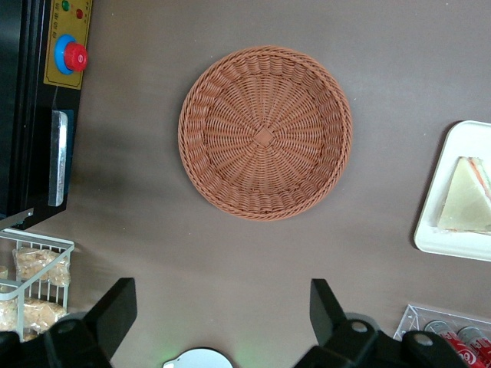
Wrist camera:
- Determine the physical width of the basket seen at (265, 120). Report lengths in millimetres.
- 292 millimetres.
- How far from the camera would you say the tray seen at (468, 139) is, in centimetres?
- 54.6 centimetres.
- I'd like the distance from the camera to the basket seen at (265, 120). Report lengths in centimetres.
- 53.2 centimetres.
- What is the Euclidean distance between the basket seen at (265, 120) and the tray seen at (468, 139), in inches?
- 14.9 inches.
